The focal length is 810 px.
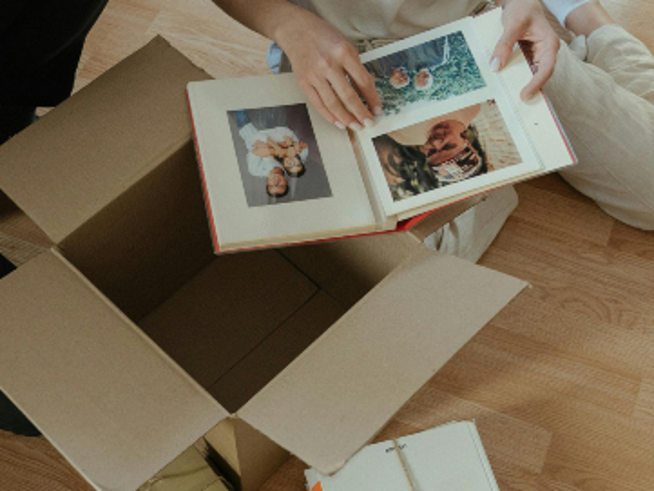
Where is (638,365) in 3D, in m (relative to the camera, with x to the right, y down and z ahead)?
(0.43, 0.17, 1.17)

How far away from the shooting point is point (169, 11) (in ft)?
4.74

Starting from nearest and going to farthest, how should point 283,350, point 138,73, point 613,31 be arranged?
point 138,73, point 283,350, point 613,31

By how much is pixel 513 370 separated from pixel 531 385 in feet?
0.10

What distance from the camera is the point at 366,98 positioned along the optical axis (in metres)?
0.84

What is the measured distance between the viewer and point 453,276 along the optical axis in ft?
2.36

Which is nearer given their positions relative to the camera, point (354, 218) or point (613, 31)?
point (354, 218)

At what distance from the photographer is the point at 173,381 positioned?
66 cm

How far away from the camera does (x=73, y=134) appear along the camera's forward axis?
2.55 feet

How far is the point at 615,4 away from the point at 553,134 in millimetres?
844

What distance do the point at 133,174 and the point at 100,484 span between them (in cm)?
30

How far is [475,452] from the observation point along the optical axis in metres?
1.00

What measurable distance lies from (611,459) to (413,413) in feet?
0.87

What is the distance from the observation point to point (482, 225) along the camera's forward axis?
3.93 feet

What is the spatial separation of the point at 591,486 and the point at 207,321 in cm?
54

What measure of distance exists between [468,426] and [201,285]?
379 millimetres

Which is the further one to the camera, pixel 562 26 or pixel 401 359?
pixel 562 26

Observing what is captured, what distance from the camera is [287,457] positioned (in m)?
1.04

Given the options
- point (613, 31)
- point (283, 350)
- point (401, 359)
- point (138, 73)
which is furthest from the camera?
point (613, 31)

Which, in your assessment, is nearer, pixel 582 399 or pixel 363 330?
pixel 363 330

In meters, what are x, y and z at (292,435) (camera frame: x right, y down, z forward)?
(-0.03, 0.15, 0.63)

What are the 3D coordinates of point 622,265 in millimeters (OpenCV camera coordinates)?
(439, 30, 1245)

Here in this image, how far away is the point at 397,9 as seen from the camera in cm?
98
